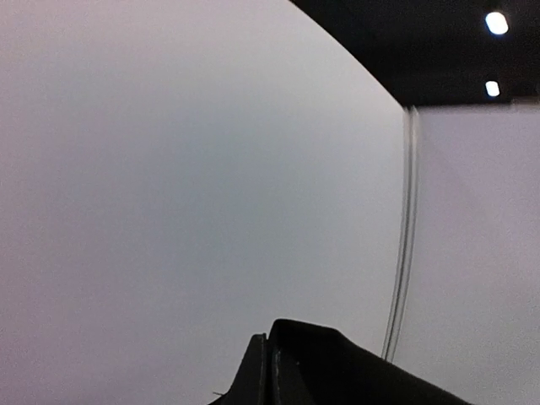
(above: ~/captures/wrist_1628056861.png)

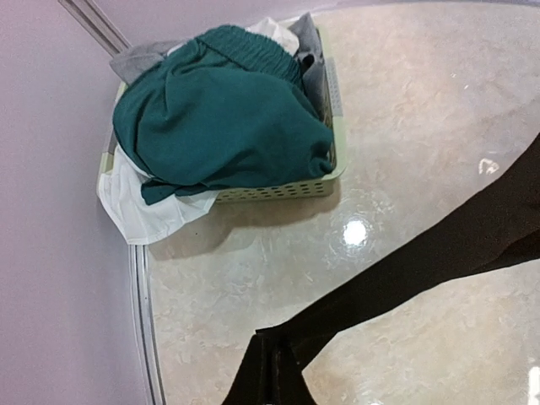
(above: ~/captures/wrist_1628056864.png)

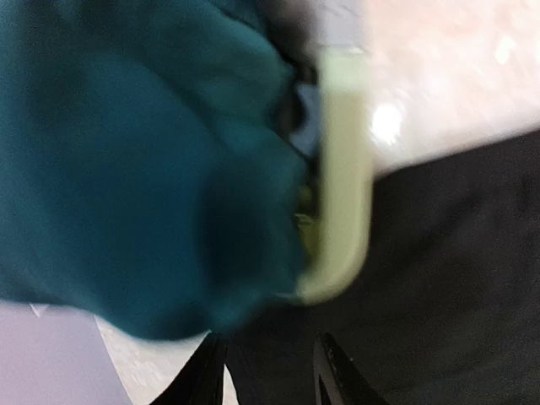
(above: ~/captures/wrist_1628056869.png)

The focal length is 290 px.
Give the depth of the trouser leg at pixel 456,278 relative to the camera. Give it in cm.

13.3

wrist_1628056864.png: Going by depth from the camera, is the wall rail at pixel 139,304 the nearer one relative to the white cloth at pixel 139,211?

no

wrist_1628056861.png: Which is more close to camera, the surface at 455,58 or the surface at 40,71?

surface at 40,71

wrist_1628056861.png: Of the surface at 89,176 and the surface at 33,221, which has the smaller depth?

surface at 33,221

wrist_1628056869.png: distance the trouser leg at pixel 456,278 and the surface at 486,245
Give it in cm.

2.5

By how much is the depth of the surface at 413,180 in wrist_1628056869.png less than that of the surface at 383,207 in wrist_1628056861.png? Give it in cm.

41.5

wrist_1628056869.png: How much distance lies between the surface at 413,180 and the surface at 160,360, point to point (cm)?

25.3

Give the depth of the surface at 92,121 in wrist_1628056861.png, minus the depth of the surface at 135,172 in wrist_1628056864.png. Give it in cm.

-12.0

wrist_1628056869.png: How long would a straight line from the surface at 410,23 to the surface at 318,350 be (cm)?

16.0

